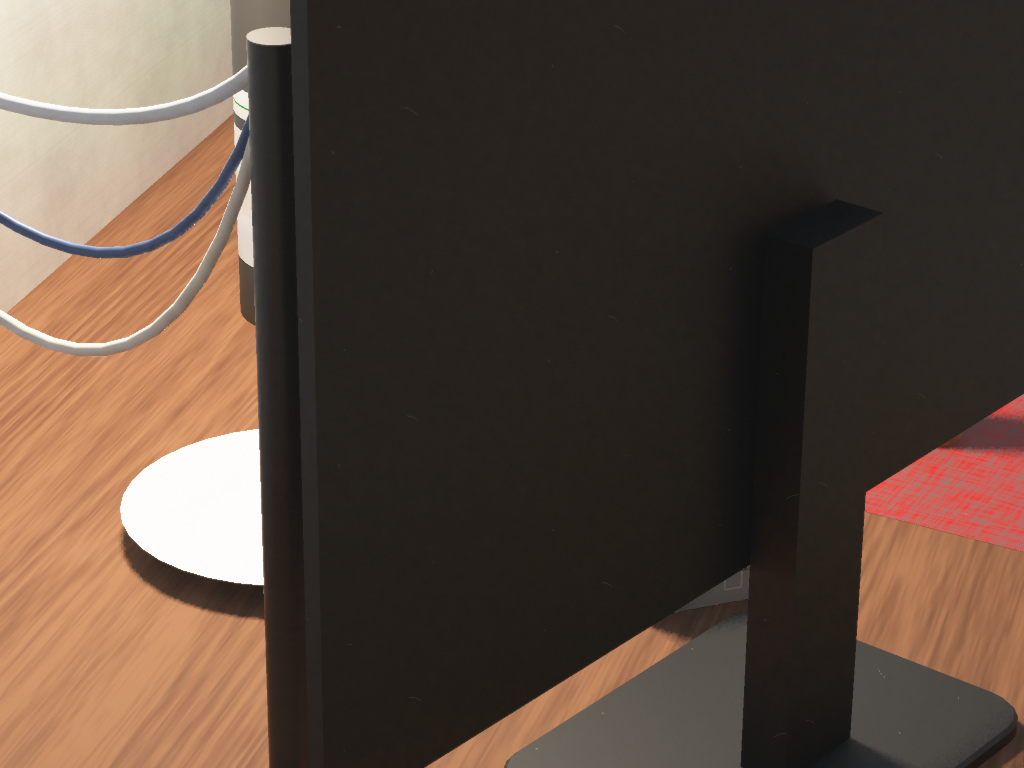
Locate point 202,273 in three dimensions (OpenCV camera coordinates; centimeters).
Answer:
(-13.1, -4.7, 127.8)

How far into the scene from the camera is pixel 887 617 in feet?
5.15

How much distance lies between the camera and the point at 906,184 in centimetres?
139.3

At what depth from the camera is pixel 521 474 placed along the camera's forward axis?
1.22m

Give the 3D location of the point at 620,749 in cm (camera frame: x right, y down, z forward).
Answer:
(5.2, 17.4, 143.3)

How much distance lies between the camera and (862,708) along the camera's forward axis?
4.820 ft

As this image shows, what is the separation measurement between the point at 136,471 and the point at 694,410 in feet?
1.67

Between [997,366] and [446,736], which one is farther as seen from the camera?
[997,366]

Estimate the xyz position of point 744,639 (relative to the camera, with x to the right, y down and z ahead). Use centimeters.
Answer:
(11.8, 12.9, 152.9)

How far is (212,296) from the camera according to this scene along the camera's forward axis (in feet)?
6.38

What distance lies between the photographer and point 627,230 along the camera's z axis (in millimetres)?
1226

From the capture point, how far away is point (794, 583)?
1361 millimetres

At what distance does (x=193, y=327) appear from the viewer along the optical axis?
1.90m

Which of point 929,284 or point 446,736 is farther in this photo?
point 929,284

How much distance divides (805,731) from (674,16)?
374 mm

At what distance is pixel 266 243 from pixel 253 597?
386 mm

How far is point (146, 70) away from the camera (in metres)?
2.09

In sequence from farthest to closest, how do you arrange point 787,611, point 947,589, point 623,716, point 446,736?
1. point 947,589
2. point 623,716
3. point 787,611
4. point 446,736

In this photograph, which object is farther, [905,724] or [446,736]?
[905,724]

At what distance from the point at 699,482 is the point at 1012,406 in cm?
52.7

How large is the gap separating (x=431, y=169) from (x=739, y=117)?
0.655 feet

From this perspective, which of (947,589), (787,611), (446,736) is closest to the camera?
(446,736)

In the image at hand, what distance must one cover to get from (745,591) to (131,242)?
24.29 inches
